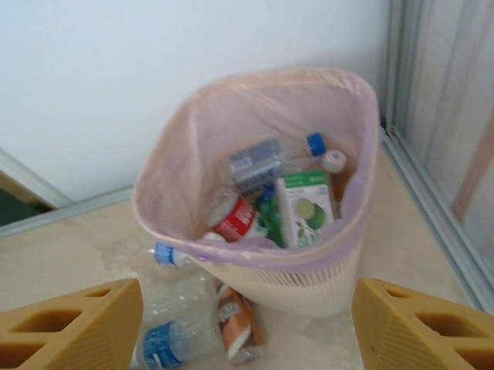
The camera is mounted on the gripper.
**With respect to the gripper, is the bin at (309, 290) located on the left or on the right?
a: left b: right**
b: right

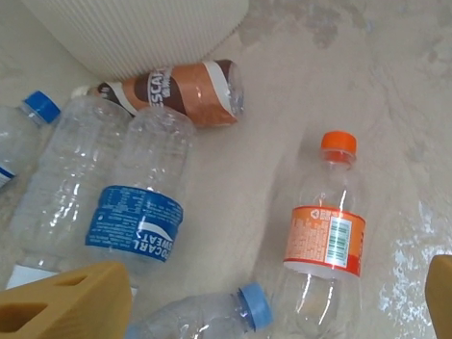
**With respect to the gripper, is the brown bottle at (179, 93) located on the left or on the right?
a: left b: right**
a: left

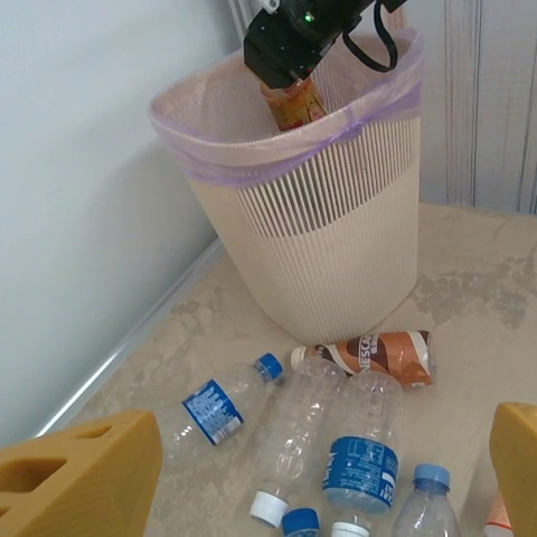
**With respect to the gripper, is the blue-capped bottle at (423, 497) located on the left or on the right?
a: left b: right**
b: right

